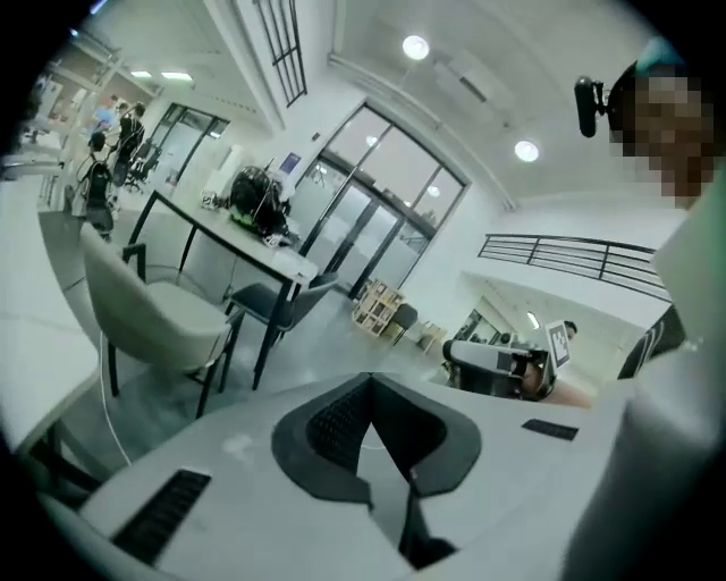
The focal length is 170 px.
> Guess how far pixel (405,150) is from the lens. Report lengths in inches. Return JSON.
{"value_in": 142.4}
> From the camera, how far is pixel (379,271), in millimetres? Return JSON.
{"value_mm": 4331}
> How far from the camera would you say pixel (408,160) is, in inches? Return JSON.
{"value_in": 145.9}
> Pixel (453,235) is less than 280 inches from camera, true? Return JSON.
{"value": true}
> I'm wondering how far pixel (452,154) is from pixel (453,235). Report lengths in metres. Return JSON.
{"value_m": 2.143}
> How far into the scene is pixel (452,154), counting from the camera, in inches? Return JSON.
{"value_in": 136.4}
